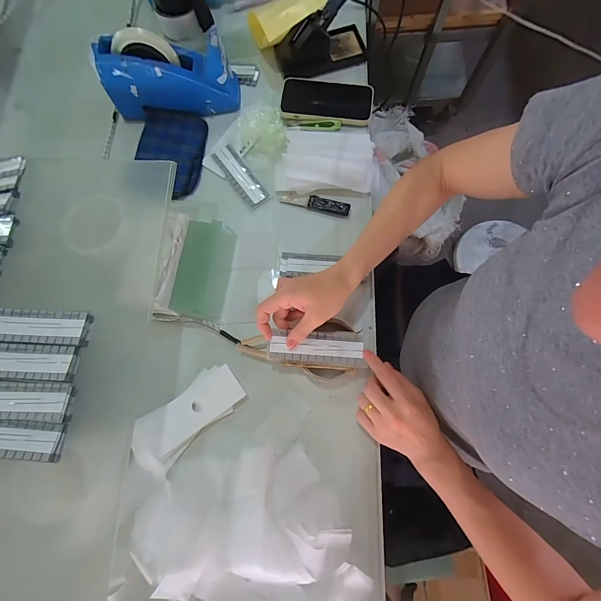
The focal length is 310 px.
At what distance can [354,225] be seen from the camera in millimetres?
501

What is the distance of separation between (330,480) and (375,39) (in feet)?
4.681

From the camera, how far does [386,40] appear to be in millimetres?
1138

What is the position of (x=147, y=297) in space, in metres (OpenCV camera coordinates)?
(-0.206, -0.004, 0.412)

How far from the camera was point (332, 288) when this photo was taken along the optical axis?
38.0 centimetres

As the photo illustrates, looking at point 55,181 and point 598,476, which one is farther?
point 55,181

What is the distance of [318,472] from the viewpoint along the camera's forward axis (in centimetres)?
40.1

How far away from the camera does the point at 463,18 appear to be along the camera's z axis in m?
1.078

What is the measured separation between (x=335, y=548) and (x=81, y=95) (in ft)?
2.706

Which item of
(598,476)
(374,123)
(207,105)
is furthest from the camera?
(374,123)

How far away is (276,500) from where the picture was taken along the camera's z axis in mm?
373

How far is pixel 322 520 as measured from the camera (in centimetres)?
37.3

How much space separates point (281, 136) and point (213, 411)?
0.448m

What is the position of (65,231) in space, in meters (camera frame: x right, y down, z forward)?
(-0.314, -0.092, 0.410)

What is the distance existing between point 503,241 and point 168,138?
4.305 ft

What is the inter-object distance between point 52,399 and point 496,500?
1.692 ft

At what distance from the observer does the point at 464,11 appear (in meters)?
1.058

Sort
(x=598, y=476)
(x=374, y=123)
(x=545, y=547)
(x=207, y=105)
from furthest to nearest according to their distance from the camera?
(x=374, y=123) → (x=207, y=105) → (x=545, y=547) → (x=598, y=476)

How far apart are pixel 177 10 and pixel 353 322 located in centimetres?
65.1

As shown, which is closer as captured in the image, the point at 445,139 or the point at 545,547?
the point at 545,547

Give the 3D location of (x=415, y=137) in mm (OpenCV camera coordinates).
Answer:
(391, -557, 1045)

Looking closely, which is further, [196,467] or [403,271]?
[403,271]

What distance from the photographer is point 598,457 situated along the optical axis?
19.0 cm
